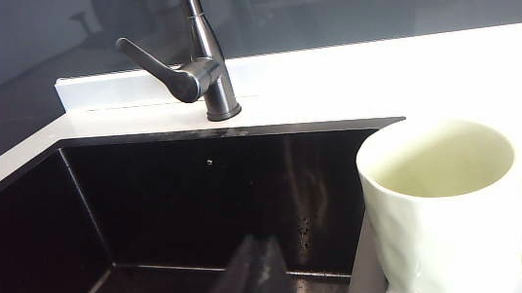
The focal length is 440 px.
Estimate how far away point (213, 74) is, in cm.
56.6
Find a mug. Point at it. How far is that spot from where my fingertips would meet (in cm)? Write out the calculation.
Where the fingertips would meet: at (262, 256), depth ≈ 9.6 cm
Mug: at (450, 219), depth ≈ 21.9 cm
Ahead = object depth − fingertip depth = 21.9 − 9.6 = 12.3 cm
Right of the fingertips ≈ 8.1 cm
Down from the fingertips ≈ 3.0 cm
Straight-line distance = √(ahead² + right² + down²) = √(12.3² + 8.1² + 3.0²) = 15.0 cm
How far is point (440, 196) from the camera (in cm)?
29.8
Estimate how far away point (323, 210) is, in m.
0.526
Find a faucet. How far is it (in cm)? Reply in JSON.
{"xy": [204, 76], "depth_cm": 54.3}
